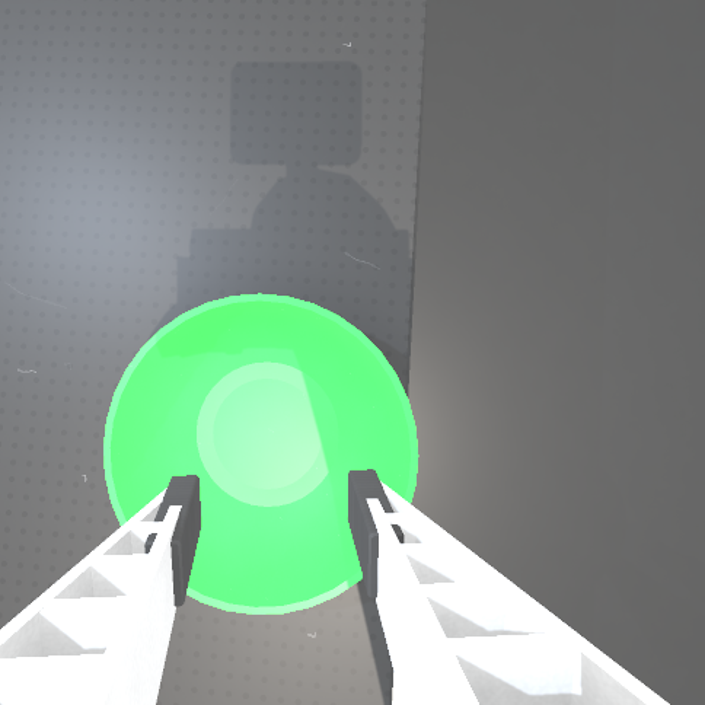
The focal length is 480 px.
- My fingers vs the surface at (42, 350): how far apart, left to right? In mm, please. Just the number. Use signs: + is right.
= -118
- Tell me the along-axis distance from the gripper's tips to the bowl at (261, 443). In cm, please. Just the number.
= 10.6
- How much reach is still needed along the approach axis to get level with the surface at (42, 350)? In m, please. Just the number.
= 0.131
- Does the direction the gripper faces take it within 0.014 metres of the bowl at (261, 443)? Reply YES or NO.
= NO.
